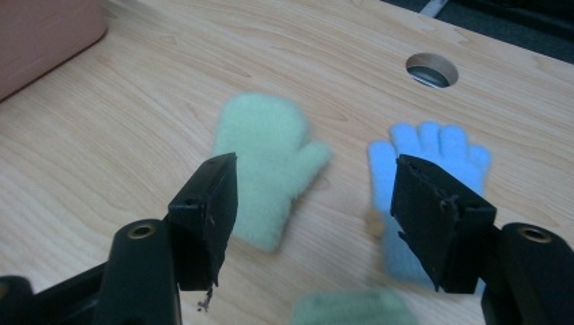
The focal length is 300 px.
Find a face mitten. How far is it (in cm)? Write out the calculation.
Pixel: (264, 125)
Edge pixels: (215, 140), (301, 191)
Span in the image = sqrt((301 - 215)**2 + (191 - 140)**2) = 100 px
Actual span ~ 7.2 cm
Depth = focal length * actual span / span in the image = 300 * 7.2 / 100 = 21.6 cm
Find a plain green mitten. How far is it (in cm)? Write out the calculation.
Pixel: (374, 308)
Edge pixels: (295, 306), (405, 306)
Span in the image = 405 - 295 = 110 px
Actual span ~ 5.7 cm
Depth = focal length * actual span / span in the image = 300 * 5.7 / 110 = 15.5 cm
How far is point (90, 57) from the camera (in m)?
0.282
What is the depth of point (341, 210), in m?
0.204
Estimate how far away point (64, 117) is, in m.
0.243
